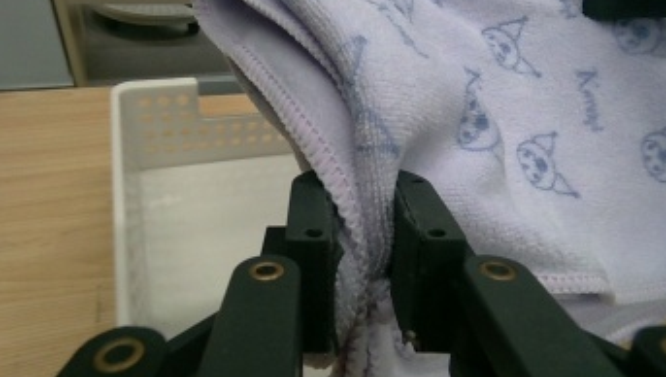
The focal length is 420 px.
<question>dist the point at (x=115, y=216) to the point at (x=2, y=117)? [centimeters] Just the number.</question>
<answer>26.5</answer>
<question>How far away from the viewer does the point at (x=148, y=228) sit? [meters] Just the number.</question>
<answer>0.320</answer>
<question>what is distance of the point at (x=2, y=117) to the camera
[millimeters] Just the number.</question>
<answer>383</answer>
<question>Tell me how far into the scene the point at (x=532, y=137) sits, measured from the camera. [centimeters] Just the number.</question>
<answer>15.6</answer>
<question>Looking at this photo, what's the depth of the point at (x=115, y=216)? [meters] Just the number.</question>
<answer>0.225</answer>
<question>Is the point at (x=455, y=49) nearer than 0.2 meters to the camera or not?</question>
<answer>yes</answer>
